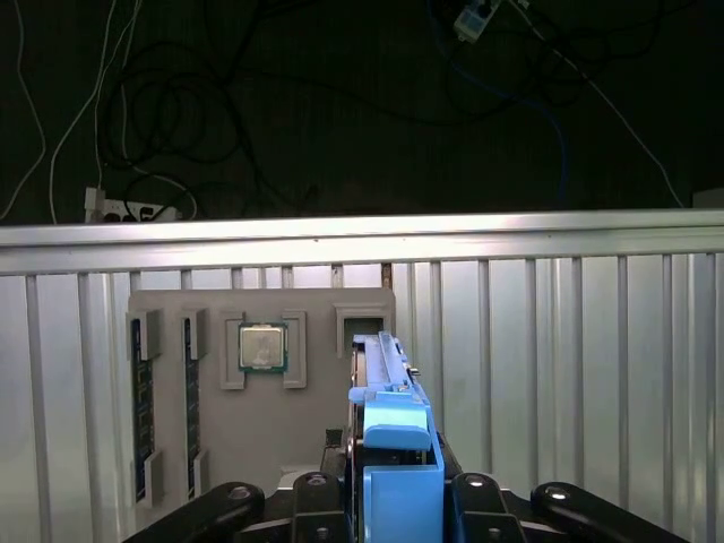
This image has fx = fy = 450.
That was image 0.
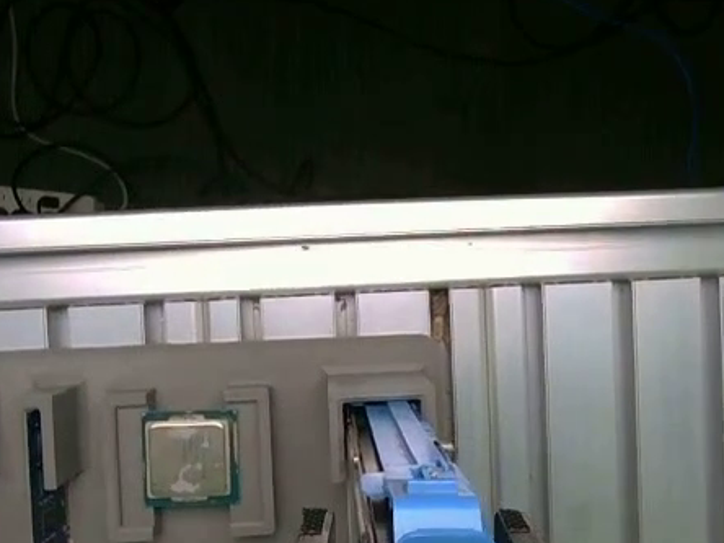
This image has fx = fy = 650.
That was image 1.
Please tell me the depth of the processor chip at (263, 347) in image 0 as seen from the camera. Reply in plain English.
Close to 0.340 meters.

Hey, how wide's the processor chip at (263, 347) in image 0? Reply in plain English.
0.036 meters

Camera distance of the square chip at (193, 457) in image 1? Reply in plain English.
That's 0.249 meters.

